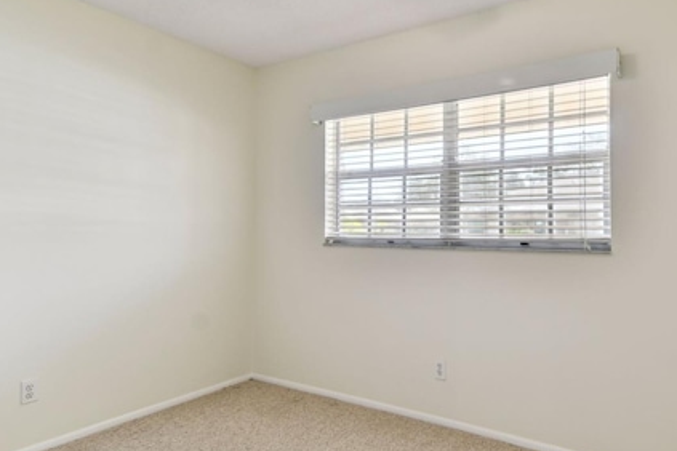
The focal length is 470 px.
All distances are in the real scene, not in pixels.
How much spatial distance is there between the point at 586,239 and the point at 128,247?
2.63m

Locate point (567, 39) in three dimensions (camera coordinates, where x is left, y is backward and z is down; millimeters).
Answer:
(-1184, -2275, -963)

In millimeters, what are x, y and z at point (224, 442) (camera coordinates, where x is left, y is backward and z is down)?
(592, -2680, 1173)

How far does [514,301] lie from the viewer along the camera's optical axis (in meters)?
2.45

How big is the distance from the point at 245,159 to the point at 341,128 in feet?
2.84

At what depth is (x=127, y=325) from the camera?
3070 millimetres

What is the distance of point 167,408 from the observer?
10.6ft

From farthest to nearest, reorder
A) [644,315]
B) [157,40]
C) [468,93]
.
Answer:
[157,40] > [468,93] > [644,315]

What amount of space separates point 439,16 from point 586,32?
85 cm

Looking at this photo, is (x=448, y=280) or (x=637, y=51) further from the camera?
(x=448, y=280)

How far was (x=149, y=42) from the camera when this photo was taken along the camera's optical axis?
3147mm

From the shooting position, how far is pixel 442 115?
275cm

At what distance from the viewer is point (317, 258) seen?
3355 mm

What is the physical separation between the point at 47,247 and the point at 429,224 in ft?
6.79

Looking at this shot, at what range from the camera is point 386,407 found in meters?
2.98

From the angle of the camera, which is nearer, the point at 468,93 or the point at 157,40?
the point at 468,93

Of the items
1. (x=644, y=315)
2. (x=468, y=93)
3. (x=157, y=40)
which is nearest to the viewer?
(x=644, y=315)

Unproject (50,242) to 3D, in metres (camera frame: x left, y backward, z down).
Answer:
(1.49, -2.74, 0.09)

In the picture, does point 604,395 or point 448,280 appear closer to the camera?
point 604,395

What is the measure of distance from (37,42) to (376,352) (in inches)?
100

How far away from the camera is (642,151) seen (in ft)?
6.73

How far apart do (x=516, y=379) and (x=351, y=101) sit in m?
1.98

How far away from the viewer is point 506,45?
8.17ft
